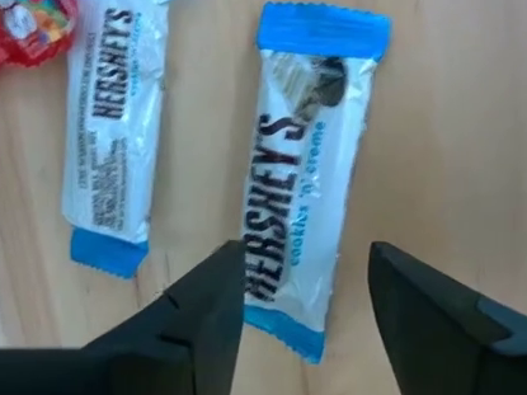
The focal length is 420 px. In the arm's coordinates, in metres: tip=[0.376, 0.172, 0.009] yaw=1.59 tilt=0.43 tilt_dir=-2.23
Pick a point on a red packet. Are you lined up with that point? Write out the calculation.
Red packet: pixel (8, 6)
Where the gripper would land: (319, 264)
Gap right in the picture ≈ -0.087 m
Gap up in the picture ≈ 0.071 m
Picture right, in the arm's axes = (cos(yaw), sin(yaw)) = (cos(1.59), sin(1.59)) = (-0.019, 1.000)
Picture up, in the arm's axes = (-sin(yaw), cos(yaw)) = (-1.000, -0.019)
Move = gap right * picture right + gap up * picture up = -0.087 * (-0.019, 1.000) + 0.071 * (-1.000, -0.019) = (-0.069, -0.088) m
Goal = tip + move = (0.376, 0.172) + (-0.069, -0.088) = (0.307, 0.084) m
Length of the move = sqrt((-0.069)^2 + (-0.088)^2) = 0.112 m
Lined up (within 0.02 m)? 0.112 >= 0.02, so no
